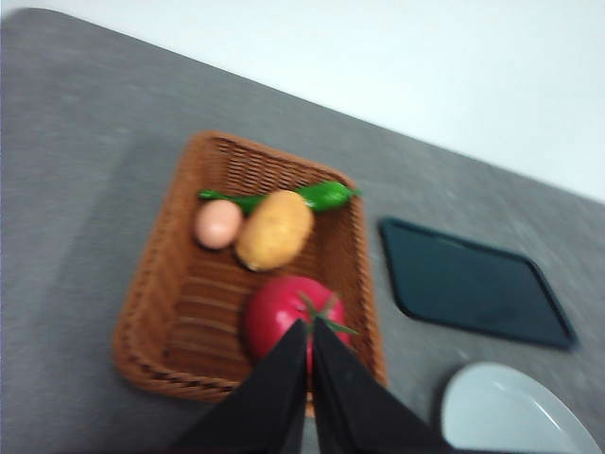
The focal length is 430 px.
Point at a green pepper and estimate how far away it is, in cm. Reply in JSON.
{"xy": [324, 196], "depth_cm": 47.0}
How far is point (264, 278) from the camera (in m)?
0.420
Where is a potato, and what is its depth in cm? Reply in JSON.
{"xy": [276, 231], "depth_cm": 38.6}
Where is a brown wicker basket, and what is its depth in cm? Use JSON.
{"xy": [180, 347], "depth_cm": 34.0}
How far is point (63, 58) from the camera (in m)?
0.570
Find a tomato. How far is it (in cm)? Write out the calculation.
Position in the image: (276, 306)
Endpoints: (244, 322), (343, 305)
Size in pixels = sqrt((343 - 244)^2 + (322 - 305)^2) = 100 px
Physical size: about 7.9 cm
Depth = focal length * physical size / size in pixels = 430 * 7.9 / 100 = 34.0 cm
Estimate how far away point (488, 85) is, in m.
0.771
